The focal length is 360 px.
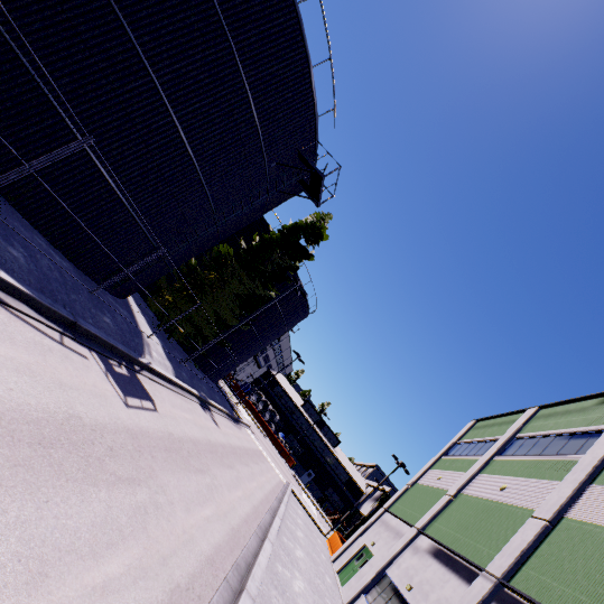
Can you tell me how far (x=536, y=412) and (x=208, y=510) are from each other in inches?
757

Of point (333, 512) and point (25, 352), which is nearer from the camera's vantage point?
point (25, 352)

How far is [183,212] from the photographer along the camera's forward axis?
1630 centimetres

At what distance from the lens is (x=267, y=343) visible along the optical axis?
3800 cm

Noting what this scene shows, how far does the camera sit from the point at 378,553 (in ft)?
63.2

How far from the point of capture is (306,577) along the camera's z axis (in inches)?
568

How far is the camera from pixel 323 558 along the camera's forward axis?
2160cm

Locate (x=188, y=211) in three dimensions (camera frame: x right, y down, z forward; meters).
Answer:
(-4.92, -3.92, 16.47)

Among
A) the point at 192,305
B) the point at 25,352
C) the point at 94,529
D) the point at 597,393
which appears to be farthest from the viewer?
the point at 192,305

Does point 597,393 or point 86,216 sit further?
point 597,393

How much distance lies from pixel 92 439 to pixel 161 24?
42.4ft

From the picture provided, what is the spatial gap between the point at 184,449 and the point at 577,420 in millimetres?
16943

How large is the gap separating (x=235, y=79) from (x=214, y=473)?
572 inches

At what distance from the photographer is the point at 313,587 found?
45.6 ft

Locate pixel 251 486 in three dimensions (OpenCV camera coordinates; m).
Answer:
(-2.39, 9.00, 16.97)

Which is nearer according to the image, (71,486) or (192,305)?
(71,486)

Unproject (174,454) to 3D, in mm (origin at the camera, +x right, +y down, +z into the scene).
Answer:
(-3525, 4285, 9973)

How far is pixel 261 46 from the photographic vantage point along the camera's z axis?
46.7ft

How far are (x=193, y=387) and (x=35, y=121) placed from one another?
1551cm

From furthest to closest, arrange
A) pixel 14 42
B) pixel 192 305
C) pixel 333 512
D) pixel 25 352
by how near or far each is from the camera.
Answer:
pixel 333 512, pixel 192 305, pixel 14 42, pixel 25 352

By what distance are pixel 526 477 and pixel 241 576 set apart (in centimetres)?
1294

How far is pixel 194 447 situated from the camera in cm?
1244

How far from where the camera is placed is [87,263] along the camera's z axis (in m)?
15.1
